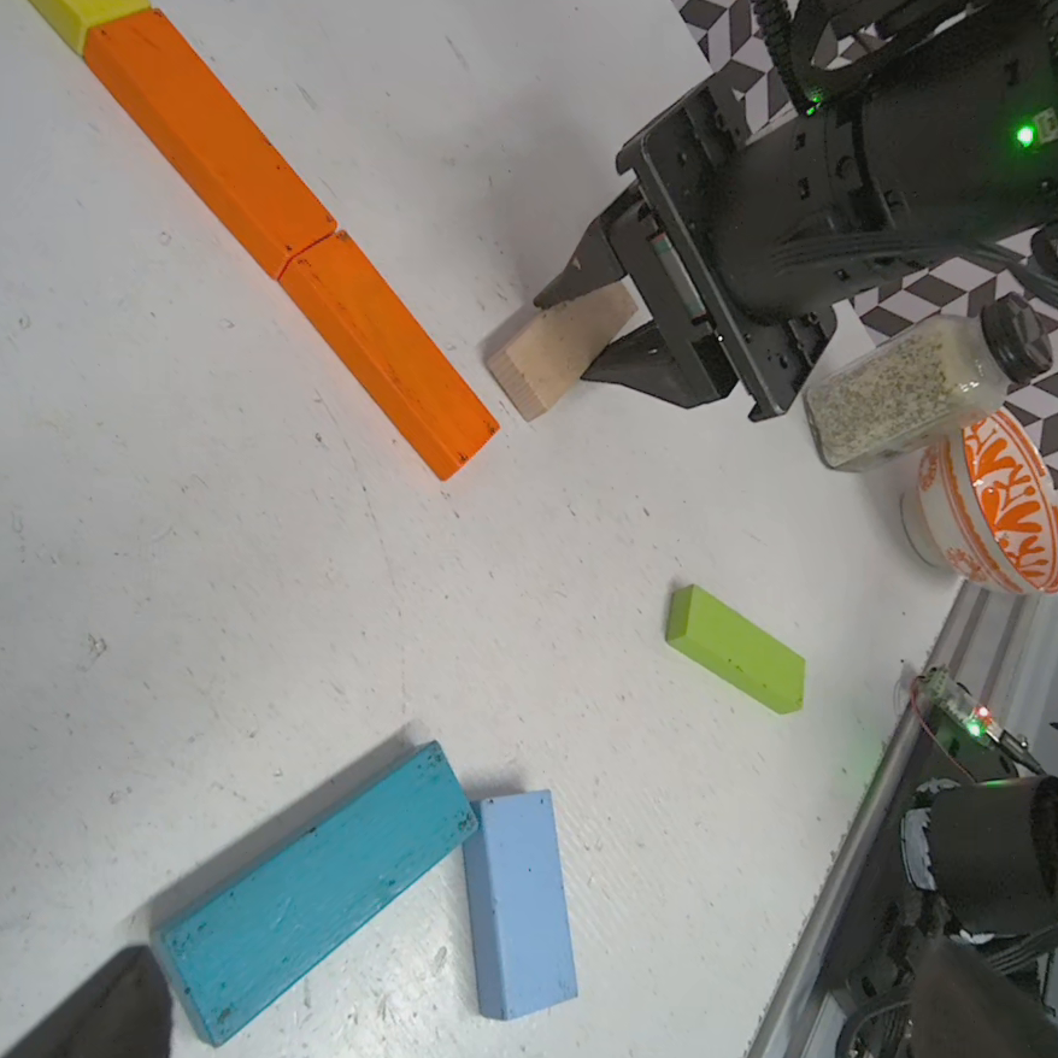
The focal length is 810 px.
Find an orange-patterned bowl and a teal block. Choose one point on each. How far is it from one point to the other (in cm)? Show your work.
Orange-patterned bowl: at (980, 509), depth ≈ 43.1 cm
Teal block: at (264, 930), depth ≈ 21.0 cm
Gap across the image ≈ 33.2 cm
Depth gap = 43.1 − 21.0 = 22.1 cm
Distance = √(gap across the image² + depth gap²) = √(33.2² + 22.1²) = 39.9 cm
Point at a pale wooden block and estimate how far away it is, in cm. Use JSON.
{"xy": [538, 363], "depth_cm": 33.7}
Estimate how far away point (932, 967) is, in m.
0.09
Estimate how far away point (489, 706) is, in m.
0.29
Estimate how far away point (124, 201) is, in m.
0.27
